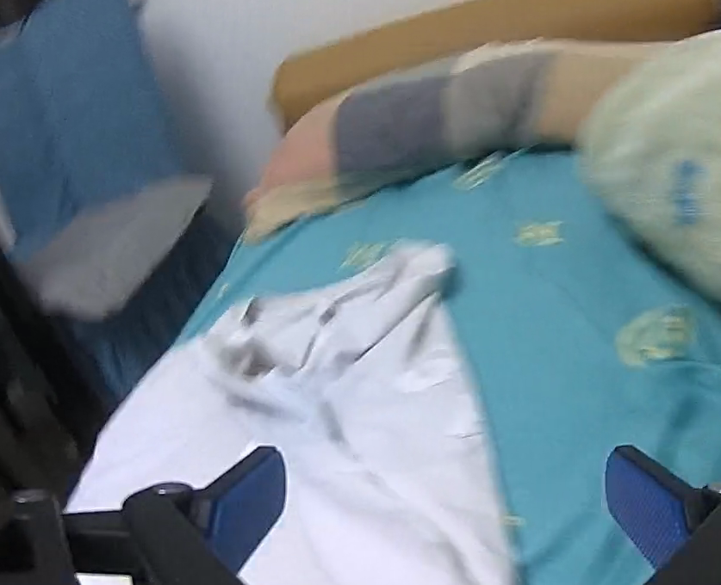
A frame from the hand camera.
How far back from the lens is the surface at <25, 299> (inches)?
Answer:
36.9 inches
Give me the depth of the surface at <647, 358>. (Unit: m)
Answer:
0.423 meters
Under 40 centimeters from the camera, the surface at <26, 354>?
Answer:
No
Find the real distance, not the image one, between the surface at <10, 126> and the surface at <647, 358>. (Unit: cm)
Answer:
155.9 centimeters
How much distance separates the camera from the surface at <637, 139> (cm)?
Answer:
45.6 centimeters
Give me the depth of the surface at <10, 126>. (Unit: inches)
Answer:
56.0 inches
